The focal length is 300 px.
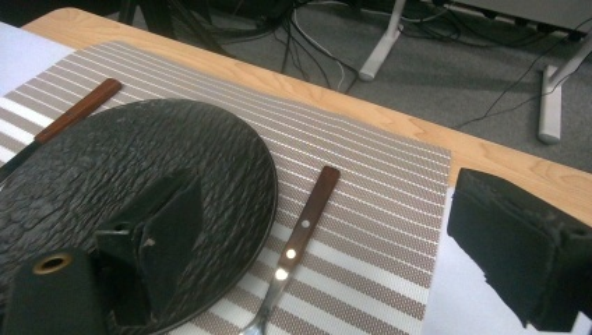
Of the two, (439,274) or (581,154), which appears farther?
(581,154)

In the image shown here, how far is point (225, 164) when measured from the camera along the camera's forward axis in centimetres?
25.8

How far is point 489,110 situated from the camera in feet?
4.082

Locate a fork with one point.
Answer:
[296,247]

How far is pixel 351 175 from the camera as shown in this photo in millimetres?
273

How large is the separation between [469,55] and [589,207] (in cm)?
144.5

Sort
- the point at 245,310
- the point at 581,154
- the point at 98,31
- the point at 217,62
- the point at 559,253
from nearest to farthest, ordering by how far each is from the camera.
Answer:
1. the point at 559,253
2. the point at 245,310
3. the point at 217,62
4. the point at 98,31
5. the point at 581,154

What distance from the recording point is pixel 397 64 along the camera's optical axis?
140.4 cm

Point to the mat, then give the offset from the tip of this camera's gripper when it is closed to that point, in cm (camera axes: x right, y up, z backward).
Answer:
(377, 231), offset (5.7, -4.2, -13.0)

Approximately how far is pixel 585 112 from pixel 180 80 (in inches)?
63.99

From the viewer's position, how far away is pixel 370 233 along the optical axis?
0.240 meters

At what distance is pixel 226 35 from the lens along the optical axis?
1.499 meters

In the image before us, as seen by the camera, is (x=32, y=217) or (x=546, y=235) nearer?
(x=546, y=235)

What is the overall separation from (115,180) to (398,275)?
9.32 inches

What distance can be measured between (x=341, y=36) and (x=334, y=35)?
37mm

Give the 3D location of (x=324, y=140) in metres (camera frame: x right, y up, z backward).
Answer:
(0.029, 0.028, -0.298)

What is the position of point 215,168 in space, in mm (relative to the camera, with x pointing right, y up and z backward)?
(-67, 0, -257)

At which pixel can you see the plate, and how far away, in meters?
(131, 173), 0.254 meters

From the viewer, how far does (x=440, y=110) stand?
1237mm

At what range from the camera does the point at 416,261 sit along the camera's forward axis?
8.95 inches
